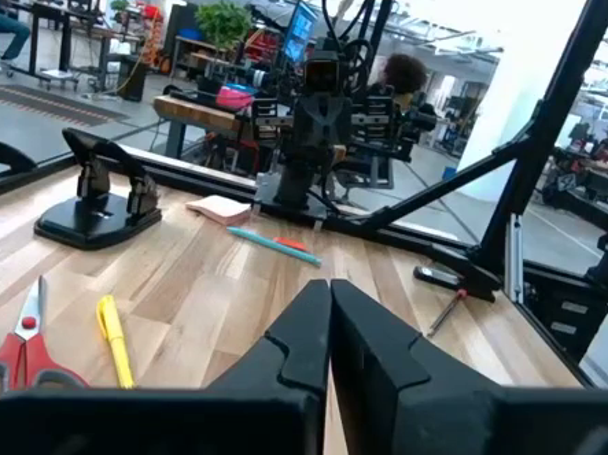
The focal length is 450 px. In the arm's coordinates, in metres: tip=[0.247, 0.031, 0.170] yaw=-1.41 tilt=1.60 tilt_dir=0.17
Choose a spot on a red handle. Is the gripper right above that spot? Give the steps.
Red handle: pixel (0, 365)
Where the gripper would land: below the image
Gap right in the image ≈ -0.172 m
Gap up in the image ≈ 0.156 m
Image right, in the arm's axes = (cos(yaw), sin(yaw)) = (cos(-1.41), sin(-1.41)) = (0.160, -0.987)
Image up, in the arm's axes = (-sin(yaw), cos(yaw)) = (0.987, 0.160)
Move = gap right × image right + gap up × image up = -0.172 × (0.160, -0.987) + 0.156 × (0.987, 0.160) = (0.126, 0.195) m
Target = tip + move = (0.247, 0.031) + (0.126, 0.195) = (0.373, 0.226) m
Length of the move = √(0.126² + 0.195²) = 0.232 m
Lined up (within 0.02 m)? 0.232 ≥ 0.02, so no
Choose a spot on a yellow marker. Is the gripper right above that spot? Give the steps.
Yellow marker: pixel (107, 314)
Where the gripper would land: below the image
Gap right in the image ≈ -0.132 m
Gap up in the image ≈ 0.237 m
Image right, in the arm's axes = (cos(yaw), sin(yaw)) = (cos(-1.41), sin(-1.41)) = (0.160, -0.987)
Image up, in the arm's axes = (-sin(yaw), cos(yaw)) = (0.987, 0.160)
Move = gap right × image right + gap up × image up = -0.132 × (0.160, -0.987) + 0.237 × (0.987, 0.160) = (0.213, 0.168) m
Target = tip + move = (0.247, 0.031) + (0.213, 0.168) = (0.460, 0.199) m
Length of the move = √(0.213² + 0.168²) = 0.271 m
Lined up (within 0.02 m)? 0.271 ≥ 0.02, so no
